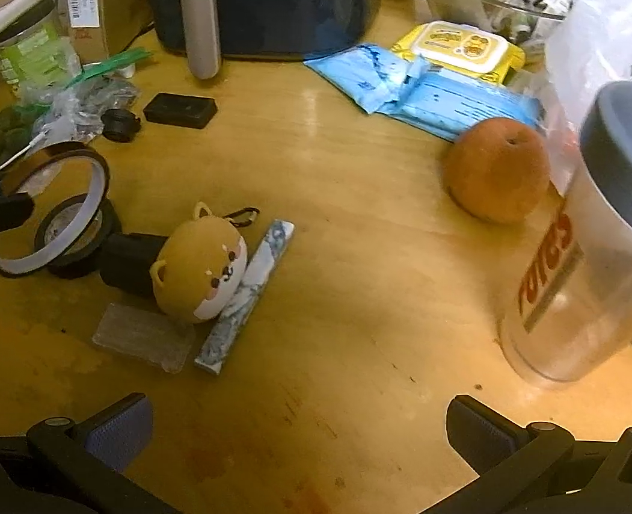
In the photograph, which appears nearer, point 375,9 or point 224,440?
point 224,440

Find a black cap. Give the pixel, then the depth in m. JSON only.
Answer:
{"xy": [119, 124], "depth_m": 0.377}

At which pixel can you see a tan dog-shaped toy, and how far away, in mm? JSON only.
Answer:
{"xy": [202, 272], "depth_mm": 256}

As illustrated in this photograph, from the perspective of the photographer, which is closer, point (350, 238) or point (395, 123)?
point (350, 238)

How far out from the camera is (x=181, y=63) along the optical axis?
19.06 inches

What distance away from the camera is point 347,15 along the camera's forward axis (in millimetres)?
434

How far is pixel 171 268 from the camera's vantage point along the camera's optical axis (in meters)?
0.251

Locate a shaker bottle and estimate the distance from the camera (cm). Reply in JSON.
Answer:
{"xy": [626, 245], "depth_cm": 14.4}

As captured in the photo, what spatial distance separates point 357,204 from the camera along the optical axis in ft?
1.124

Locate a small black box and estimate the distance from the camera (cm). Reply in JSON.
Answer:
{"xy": [180, 111], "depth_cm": 40.0}

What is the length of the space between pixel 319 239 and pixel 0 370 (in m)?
0.258

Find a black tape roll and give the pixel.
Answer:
(76,245)

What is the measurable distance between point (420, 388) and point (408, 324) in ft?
0.144

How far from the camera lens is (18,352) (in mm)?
273

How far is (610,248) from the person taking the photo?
0.503ft

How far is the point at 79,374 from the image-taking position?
0.265 meters

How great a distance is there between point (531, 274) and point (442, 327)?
75mm

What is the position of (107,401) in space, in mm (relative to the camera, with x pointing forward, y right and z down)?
(254, -133, 90)

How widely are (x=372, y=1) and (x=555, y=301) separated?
42.1 cm

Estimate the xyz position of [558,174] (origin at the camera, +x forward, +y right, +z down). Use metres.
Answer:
(0.336, 0.204, -0.072)

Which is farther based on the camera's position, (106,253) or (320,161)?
(320,161)

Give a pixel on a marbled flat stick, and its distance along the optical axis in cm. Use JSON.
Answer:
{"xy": [248, 293], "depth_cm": 28.6}

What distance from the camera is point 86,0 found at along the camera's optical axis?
0.405 meters
